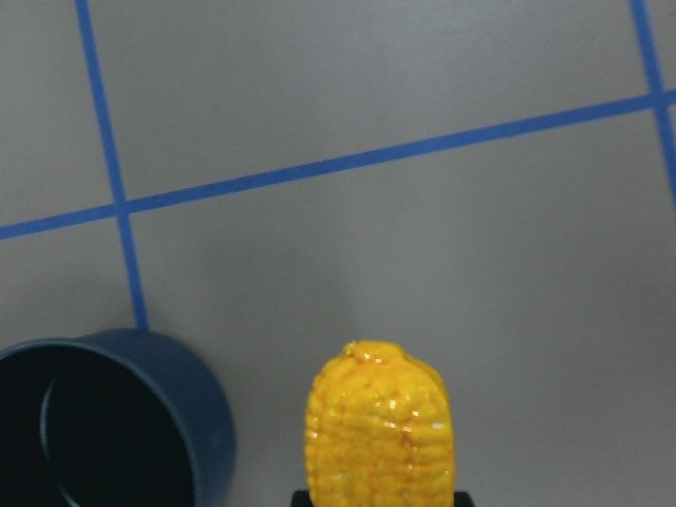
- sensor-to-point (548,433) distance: 34.3 cm
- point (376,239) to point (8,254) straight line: 29.2 cm
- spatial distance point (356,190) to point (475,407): 17.8 cm
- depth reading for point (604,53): 33.7 cm
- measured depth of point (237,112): 36.6 cm
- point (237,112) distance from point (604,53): 26.5 cm
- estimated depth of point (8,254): 38.6 cm
